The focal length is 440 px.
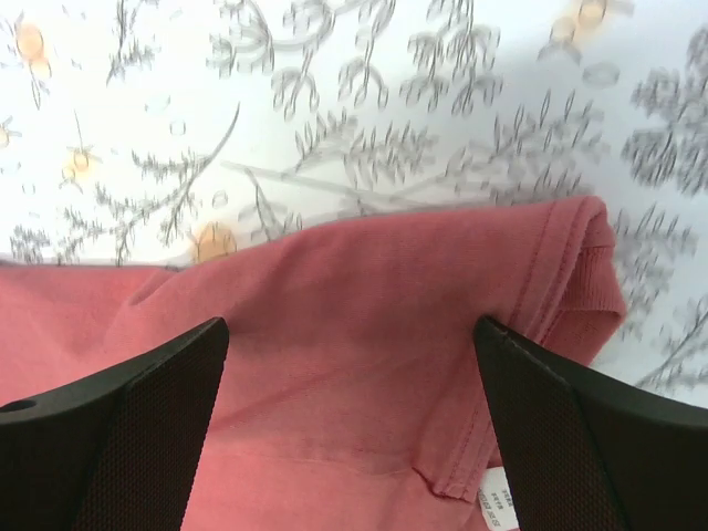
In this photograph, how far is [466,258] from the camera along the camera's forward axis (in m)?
0.14

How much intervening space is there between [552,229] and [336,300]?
2.86 inches

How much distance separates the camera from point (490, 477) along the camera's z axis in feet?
0.53

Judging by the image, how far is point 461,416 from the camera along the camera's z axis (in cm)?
15.5

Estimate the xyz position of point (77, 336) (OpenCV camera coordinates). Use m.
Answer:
(-0.116, 0.028, 0.181)

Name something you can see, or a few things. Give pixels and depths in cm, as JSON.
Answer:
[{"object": "collar", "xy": [564, 277], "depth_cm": 12.9}]

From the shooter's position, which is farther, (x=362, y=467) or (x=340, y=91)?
(x=362, y=467)

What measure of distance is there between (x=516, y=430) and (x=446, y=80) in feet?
0.34

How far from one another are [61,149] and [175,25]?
7.1cm

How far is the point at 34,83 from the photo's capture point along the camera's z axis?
170mm

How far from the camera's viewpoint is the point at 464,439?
15.6 cm

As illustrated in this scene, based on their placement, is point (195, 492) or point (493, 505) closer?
point (493, 505)

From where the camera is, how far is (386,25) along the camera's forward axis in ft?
0.44

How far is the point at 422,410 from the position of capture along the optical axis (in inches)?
6.29

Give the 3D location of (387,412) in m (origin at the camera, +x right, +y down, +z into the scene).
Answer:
(0.012, 0.053, 0.161)

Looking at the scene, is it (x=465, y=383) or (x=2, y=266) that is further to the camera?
(x=2, y=266)

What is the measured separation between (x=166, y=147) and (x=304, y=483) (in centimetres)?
14.5

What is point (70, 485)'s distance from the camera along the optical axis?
67mm
